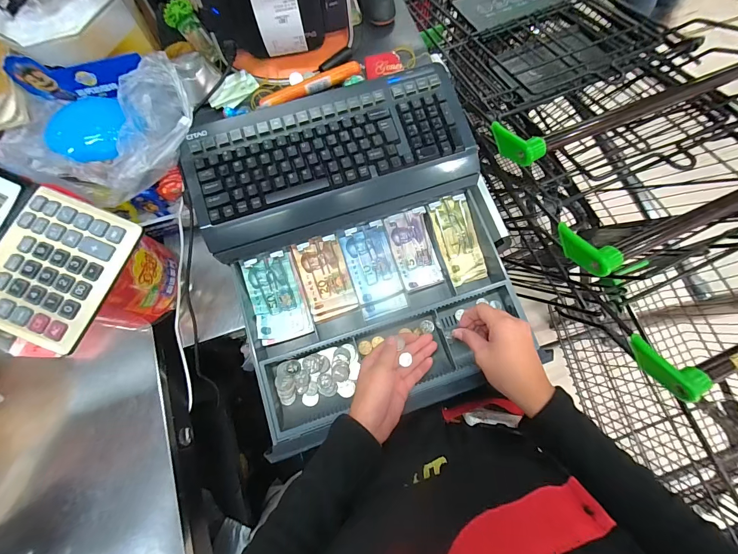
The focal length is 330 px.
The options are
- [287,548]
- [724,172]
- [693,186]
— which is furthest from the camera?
[693,186]

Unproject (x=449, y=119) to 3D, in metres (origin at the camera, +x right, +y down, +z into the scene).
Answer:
(0.115, -0.225, 0.473)

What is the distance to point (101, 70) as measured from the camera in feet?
1.482

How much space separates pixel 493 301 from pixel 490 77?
1.583ft

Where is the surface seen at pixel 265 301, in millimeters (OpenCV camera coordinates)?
(-156, 37, 502)

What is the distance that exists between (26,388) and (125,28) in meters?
0.601

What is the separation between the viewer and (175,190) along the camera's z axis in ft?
1.641

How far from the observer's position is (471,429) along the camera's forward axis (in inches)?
15.73

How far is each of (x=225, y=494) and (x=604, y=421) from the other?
900mm

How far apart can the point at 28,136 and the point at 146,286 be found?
9.32 inches

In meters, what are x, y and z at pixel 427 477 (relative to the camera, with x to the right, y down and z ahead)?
(0.060, 0.206, 0.341)

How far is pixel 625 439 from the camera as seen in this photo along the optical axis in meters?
0.806

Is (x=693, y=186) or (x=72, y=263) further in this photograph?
(x=693, y=186)

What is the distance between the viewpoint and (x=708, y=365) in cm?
42.2

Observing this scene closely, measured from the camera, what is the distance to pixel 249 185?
450 millimetres

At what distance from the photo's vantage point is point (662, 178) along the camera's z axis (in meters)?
0.787

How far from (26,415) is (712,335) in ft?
4.887

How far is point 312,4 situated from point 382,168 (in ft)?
0.763

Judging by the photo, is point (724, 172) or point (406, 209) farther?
point (724, 172)

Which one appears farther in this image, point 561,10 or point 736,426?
point 736,426

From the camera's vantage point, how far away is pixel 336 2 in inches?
17.98

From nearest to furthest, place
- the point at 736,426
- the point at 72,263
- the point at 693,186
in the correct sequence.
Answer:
the point at 72,263 → the point at 693,186 → the point at 736,426

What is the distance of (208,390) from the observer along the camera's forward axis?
2.067 ft
